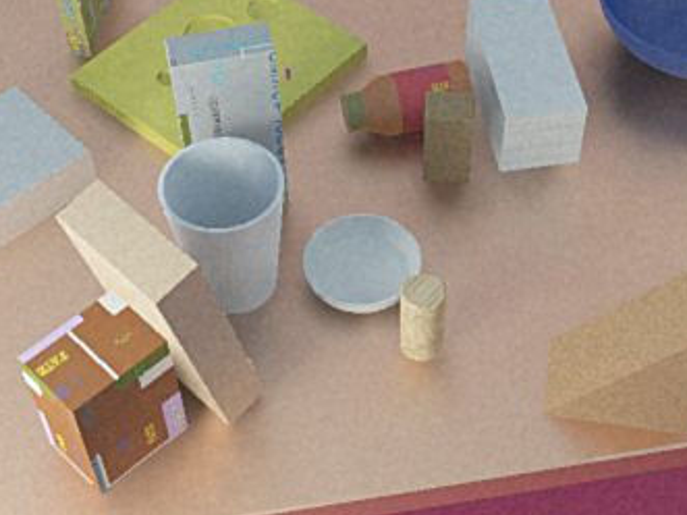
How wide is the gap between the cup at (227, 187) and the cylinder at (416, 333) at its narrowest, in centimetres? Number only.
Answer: 9.2
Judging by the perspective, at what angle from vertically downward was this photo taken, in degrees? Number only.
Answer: 38
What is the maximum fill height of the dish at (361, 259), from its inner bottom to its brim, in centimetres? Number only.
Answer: 1.5
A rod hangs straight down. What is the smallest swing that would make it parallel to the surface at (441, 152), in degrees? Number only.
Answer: 0
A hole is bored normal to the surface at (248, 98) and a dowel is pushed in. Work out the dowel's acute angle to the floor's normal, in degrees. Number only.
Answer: 90
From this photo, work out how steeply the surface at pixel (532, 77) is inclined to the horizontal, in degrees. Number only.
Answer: 0
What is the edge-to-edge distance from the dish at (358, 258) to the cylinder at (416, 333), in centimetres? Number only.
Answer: 1.7
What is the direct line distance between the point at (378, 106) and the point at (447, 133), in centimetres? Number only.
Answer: 6.7
